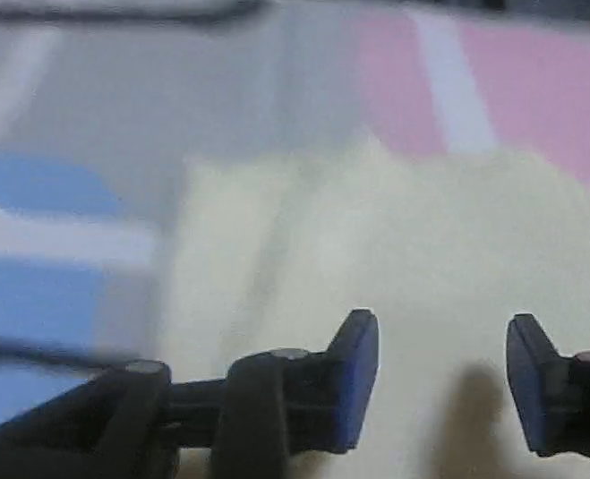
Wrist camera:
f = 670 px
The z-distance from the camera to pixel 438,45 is 367 millimetres.
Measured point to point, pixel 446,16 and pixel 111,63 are 205 millimetres apart.
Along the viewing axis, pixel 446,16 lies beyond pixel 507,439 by 211 millimetres.
